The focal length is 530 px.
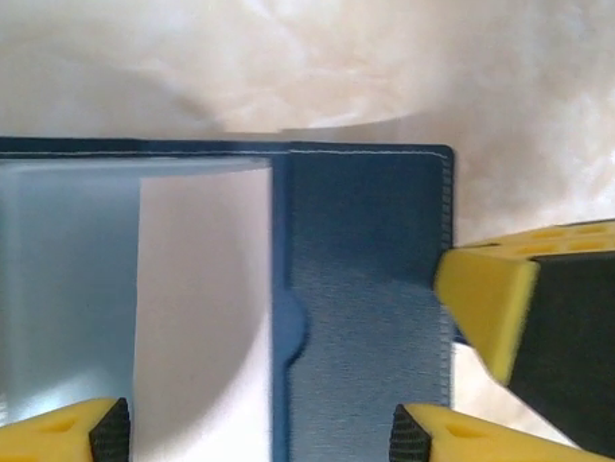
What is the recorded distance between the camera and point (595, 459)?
73 millimetres

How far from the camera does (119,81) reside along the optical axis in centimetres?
11.5

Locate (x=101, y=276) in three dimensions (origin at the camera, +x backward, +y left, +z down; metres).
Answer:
(-0.110, 0.044, 0.010)

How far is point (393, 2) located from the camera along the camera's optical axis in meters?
0.166

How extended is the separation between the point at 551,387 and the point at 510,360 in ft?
0.036

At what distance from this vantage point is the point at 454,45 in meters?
0.187

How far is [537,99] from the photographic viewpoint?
22.6 cm

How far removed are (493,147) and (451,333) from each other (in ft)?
0.248

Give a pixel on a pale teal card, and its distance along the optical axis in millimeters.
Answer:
(26, 297), 101 millimeters

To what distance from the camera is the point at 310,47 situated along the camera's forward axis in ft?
0.485

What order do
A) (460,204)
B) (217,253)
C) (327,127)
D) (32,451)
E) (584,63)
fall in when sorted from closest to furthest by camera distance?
1. (32,451)
2. (217,253)
3. (327,127)
4. (460,204)
5. (584,63)

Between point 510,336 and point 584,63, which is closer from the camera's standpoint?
point 510,336

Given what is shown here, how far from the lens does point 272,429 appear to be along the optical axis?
151 millimetres

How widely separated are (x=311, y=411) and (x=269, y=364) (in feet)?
0.077

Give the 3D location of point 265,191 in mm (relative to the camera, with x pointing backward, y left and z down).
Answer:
(-138, 11, -10)

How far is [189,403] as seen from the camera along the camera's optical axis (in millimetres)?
131

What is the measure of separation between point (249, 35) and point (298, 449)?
11.8 cm

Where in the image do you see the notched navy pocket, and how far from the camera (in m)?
[361, 311], 0.163 m

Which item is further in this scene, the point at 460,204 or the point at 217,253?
the point at 460,204
